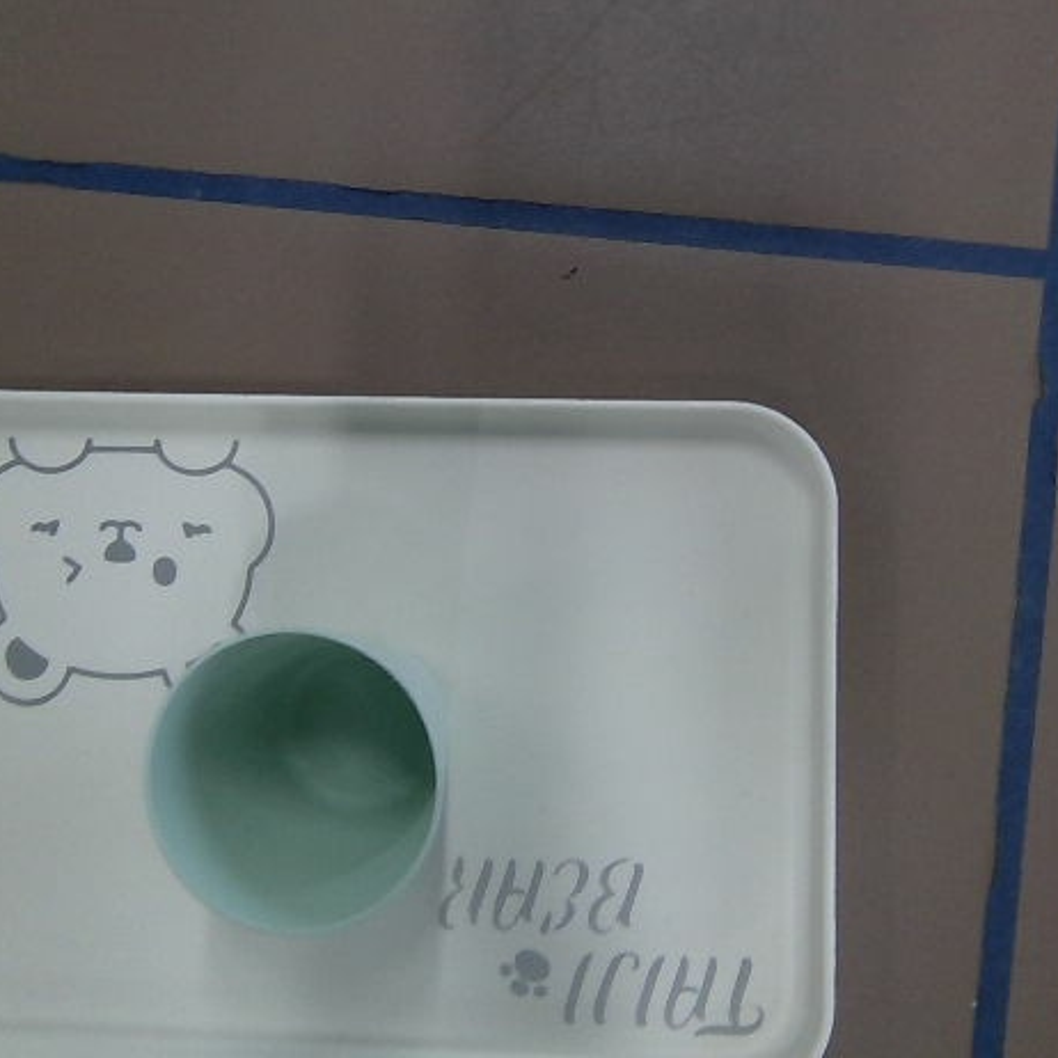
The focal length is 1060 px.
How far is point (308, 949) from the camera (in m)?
0.343
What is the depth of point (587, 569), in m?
0.344
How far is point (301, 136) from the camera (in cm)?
35.5
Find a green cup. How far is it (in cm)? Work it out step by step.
Position in the image: (296, 784)
Opposite edges: (295, 633), (295, 933)
Apparent size = 933 - 633 = 300 px
Actual size ≈ 8.6 cm
Depth = focal length · actual size / apparent size = 1060 · 8.6 / 300 = 30.4 cm
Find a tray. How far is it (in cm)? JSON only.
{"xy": [603, 571], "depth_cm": 34.4}
